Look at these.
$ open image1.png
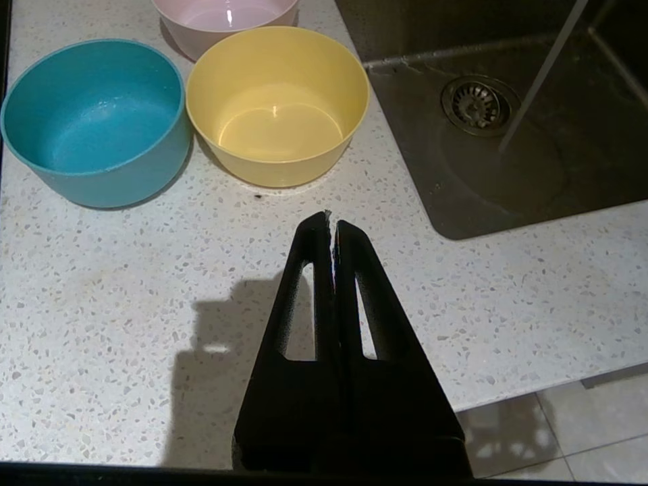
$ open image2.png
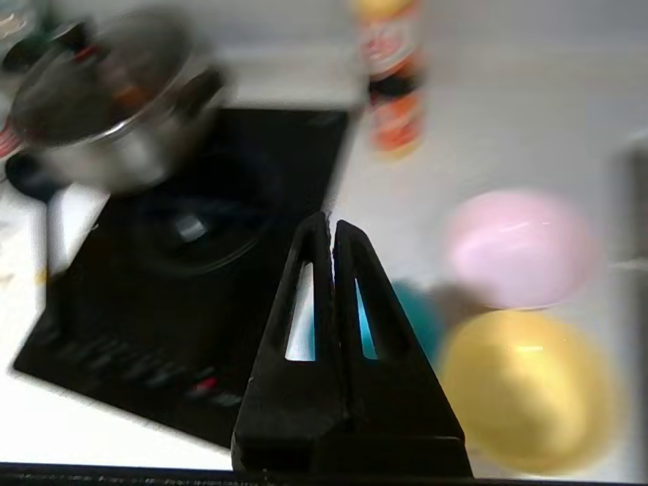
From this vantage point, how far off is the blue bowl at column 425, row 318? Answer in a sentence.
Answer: I'd estimate 0.385 m.
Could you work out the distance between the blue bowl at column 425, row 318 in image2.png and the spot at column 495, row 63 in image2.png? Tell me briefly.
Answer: ~0.374 m
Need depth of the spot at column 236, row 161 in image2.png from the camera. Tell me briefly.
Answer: Somewhere near 0.565 m.
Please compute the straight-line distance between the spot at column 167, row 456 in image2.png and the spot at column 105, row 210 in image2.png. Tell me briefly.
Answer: Approximately 0.325 m.
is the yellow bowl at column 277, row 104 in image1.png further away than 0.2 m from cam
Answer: Yes.
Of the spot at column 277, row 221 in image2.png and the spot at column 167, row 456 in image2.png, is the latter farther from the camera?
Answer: No.
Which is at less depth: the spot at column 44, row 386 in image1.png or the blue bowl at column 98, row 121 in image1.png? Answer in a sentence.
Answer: The nearer one is the spot at column 44, row 386 in image1.png.
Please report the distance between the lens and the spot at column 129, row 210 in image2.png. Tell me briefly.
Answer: About 0.551 m.
